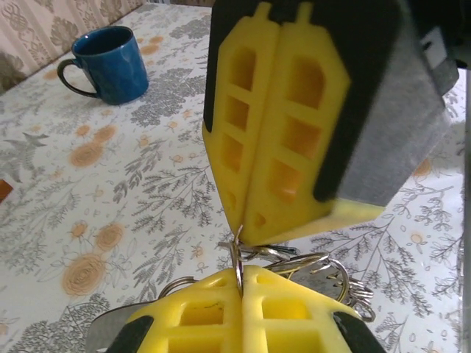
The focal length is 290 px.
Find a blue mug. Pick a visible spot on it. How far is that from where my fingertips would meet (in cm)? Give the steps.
Where the fingertips would meet: pixel (243, 281), depth ≈ 9.4 cm
Blue mug: pixel (107, 53), depth ≈ 37.7 cm
Forward = object depth - fingertip depth = 37.7 - 9.4 = 28.3 cm
Right of the fingertips ≈ -17.6 cm
Down from the fingertips ≈ -19.9 cm
Total distance = sqrt(forward^2 + right^2 + down^2) = sqrt(28.3^2 + (-17.6)^2 + (-19.9)^2) = 38.8 cm
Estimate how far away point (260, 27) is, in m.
0.066
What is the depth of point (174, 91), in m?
0.455
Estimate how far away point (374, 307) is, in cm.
22.8
